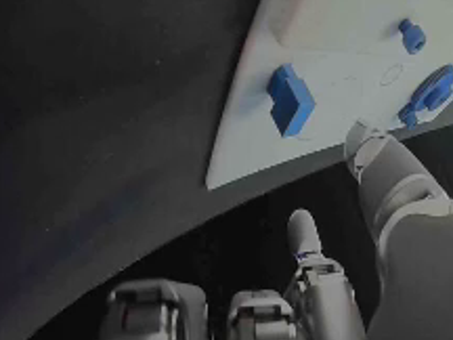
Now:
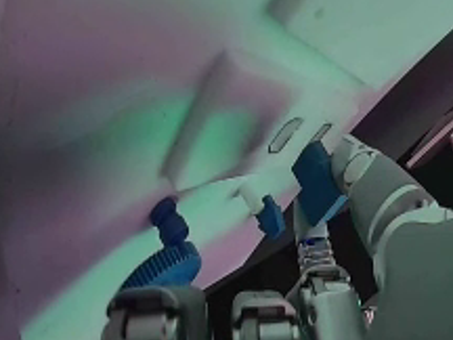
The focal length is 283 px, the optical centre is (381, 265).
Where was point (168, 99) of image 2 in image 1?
out of view
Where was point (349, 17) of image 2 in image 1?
out of view
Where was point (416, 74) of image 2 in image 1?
out of view
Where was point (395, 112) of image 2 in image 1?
out of view
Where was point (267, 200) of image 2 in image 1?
out of view
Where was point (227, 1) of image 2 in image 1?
out of view
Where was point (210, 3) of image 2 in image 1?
out of view
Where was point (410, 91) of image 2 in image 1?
out of view
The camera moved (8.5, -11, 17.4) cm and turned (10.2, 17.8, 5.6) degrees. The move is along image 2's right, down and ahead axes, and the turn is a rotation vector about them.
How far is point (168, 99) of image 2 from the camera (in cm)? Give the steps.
In image 1: out of view, so can't triangulate
Estimated depth ≈ 7.0 cm
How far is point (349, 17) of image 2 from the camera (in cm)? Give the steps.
In image 1: out of view, so can't triangulate
Estimated depth ≈ 9.8 cm
